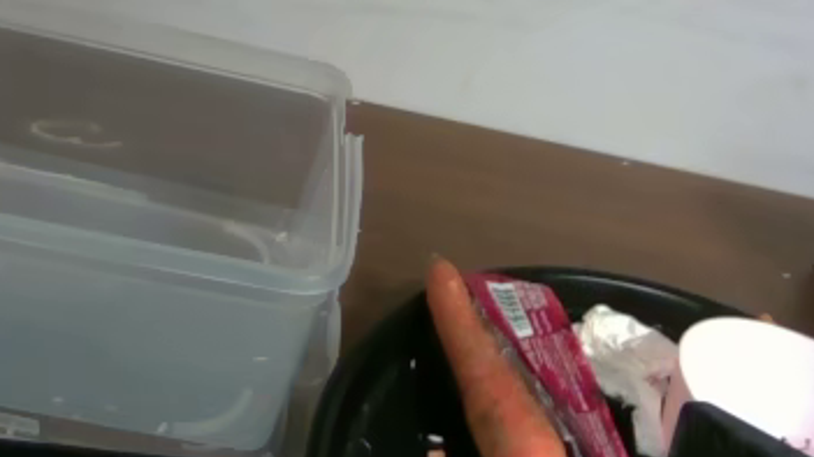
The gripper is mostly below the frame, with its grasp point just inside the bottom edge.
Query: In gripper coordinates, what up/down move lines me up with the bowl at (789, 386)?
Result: 17.6 cm down
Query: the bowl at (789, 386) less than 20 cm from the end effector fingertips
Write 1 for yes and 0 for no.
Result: 0
